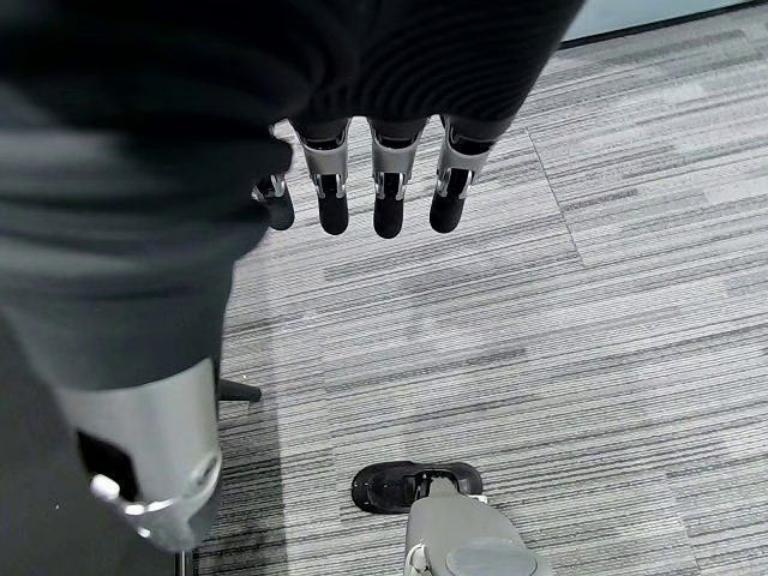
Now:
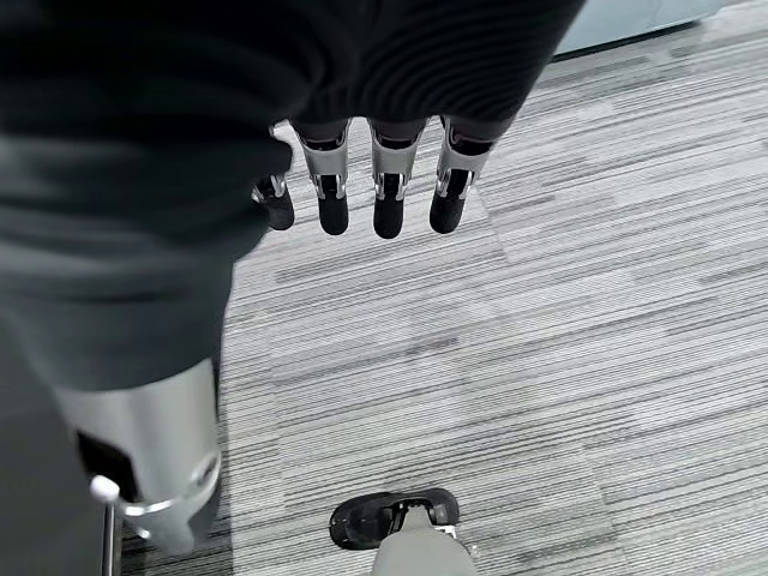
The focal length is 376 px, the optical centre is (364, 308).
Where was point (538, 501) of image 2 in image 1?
[615, 530]
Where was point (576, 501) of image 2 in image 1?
[657, 532]
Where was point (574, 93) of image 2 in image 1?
[658, 70]
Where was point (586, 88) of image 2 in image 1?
[671, 64]
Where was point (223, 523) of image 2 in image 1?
[277, 535]
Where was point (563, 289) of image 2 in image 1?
[647, 298]
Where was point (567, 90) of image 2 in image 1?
[649, 67]
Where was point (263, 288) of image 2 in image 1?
[311, 286]
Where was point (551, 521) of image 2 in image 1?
[629, 552]
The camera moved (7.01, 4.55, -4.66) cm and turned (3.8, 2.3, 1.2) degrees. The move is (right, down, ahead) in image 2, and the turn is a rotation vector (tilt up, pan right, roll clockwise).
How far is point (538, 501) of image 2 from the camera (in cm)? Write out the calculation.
Same point in image 1: (615, 530)
Lens distortion: small
Without the rotation = (615, 530) rotated by (-3.8, -2.3, -1.2) degrees = (608, 553)
Shift in x = 608 - 538 = 70 px
Pixels from centre = 608 - 364 = 244 px
Depth = (focal length · move right - pixels from centre · move ahead) / shift = (376 · 7.01 - 244 · (-4.66)) / 70 = (2635.76 - (-1137.04)) / 70 = 3772.8 / 70 = 53.9 cm
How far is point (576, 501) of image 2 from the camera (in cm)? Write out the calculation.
Same point in image 1: (657, 532)
Lens distortion: small
Without the rotation = (657, 532) rotated by (-3.8, -2.3, -1.2) degrees = (650, 553)
Shift in x = 650 - 576 = 74 px
Pixels from centre = 650 - 364 = 286 px
Depth = (focal length · move right - pixels from centre · move ahead) / shift = (376 · 7.01 - 286 · (-4.66)) / 74 = (2635.76 - (-1332.76)) / 74 = 3968.52 / 74 = 53.6 cm
